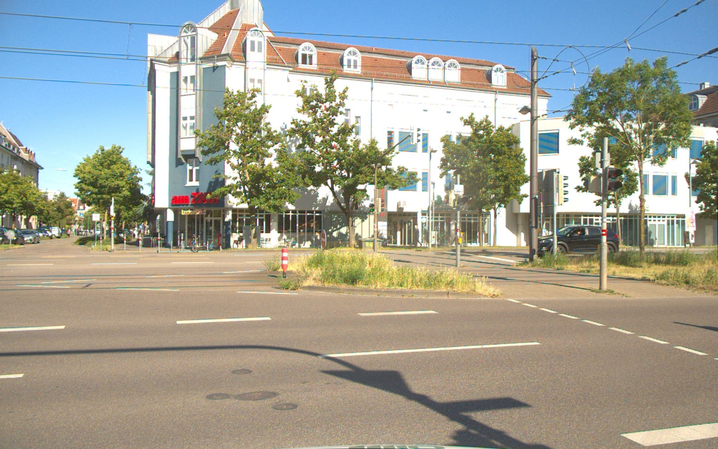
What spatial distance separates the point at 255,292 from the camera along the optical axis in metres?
13.2

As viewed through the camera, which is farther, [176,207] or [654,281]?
[176,207]

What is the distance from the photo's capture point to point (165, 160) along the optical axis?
155 ft

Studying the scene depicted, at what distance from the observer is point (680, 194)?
2219 inches

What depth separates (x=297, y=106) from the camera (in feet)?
163

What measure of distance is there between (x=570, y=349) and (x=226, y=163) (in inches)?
1597

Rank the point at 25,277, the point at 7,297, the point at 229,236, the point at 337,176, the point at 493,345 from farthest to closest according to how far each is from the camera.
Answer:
the point at 229,236
the point at 337,176
the point at 25,277
the point at 7,297
the point at 493,345

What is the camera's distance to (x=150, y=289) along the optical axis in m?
13.9

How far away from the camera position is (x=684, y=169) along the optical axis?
5664cm

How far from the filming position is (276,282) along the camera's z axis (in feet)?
51.6

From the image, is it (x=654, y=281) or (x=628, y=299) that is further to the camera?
(x=654, y=281)

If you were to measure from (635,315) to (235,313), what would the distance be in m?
6.92

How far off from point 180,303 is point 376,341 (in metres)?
5.13

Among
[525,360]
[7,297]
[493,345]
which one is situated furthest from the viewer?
[7,297]

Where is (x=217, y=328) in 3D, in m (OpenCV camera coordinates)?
(-2.16, 1.50, 8.82)

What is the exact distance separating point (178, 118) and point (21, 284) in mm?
33547

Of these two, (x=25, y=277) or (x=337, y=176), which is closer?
(x=25, y=277)

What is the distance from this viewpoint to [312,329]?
28.7 ft

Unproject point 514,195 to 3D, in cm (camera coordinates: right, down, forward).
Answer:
(1211, -199, 4909)

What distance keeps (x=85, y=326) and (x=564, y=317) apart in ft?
25.1

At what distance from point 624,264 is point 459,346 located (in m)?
17.4

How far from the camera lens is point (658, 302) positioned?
40.2ft

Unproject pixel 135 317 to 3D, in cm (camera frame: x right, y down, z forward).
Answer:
(-372, 150, 980)
